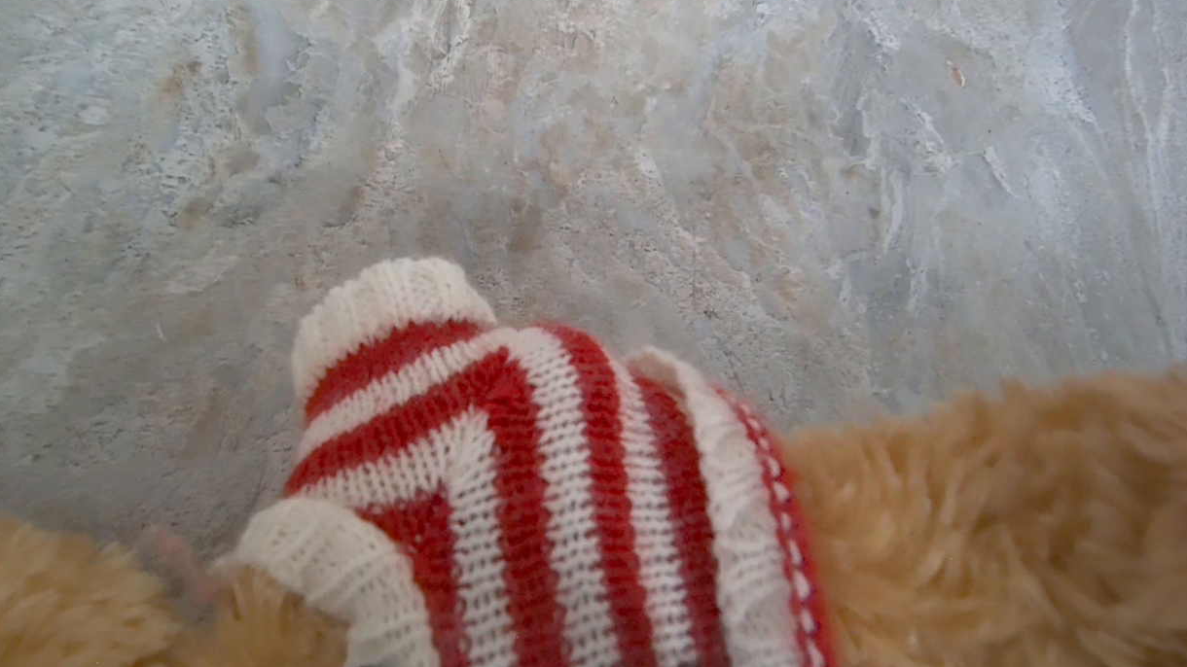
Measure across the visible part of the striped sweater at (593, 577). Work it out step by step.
True size ≈ 7.2 cm
Opposite edges: (348, 639), (799, 526)
Size in pixels = √((799 − 348)² + (639 − 526)²) = 465 px
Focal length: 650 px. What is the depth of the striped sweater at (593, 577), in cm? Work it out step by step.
Depth = focal length × true size ÷ size in pixels = 650 × 7.2 ÷ 465 = 10.1 cm
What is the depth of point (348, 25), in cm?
18.7
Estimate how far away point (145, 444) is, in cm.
15.2
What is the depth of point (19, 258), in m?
0.149
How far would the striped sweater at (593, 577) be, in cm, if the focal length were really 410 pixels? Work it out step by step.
Depth = focal length × true size ÷ size in pixels = 410 × 7.2 ÷ 465 = 6.3 cm
